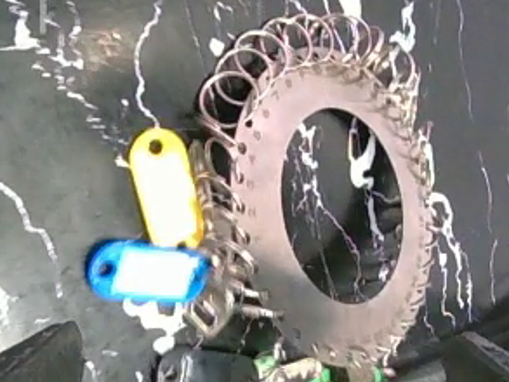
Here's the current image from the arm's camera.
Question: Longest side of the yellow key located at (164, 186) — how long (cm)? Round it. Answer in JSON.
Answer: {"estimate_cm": 4}

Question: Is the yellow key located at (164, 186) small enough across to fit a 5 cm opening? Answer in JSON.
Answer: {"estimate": true}

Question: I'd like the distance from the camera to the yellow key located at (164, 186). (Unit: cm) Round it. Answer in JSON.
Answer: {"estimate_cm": 25}

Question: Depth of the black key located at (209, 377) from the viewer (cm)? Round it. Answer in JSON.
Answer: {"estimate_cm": 28}

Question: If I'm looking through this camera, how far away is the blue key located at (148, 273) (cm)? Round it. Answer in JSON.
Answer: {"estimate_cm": 25}

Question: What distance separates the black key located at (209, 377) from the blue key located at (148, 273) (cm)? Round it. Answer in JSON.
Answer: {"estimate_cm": 6}

